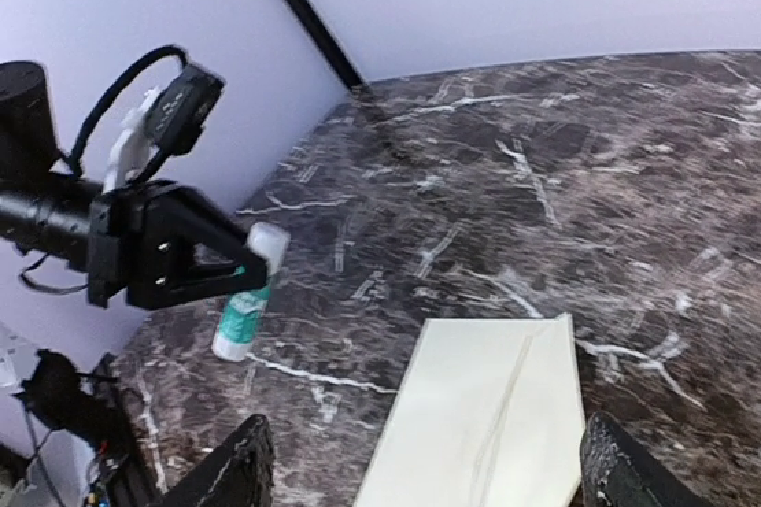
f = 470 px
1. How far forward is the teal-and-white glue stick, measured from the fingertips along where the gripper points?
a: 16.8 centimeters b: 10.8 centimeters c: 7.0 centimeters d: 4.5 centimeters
a
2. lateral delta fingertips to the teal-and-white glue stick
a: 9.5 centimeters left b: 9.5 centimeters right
a
